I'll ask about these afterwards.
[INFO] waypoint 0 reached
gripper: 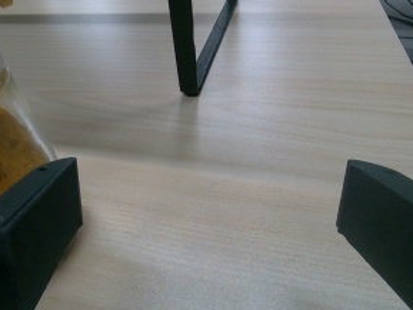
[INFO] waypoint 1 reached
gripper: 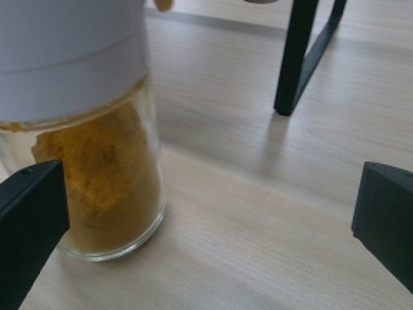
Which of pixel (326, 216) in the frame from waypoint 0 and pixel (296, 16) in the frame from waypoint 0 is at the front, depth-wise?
pixel (326, 216) in the frame from waypoint 0

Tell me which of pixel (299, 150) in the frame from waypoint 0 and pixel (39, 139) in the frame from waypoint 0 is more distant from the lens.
pixel (299, 150) in the frame from waypoint 0

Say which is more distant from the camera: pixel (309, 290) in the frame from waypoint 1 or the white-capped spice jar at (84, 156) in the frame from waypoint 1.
pixel (309, 290) in the frame from waypoint 1

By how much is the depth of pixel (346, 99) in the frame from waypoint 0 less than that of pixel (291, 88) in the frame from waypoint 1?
2.7 cm

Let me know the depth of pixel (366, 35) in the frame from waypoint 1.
28.5 cm

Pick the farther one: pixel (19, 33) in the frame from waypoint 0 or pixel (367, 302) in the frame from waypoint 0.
pixel (19, 33) in the frame from waypoint 0

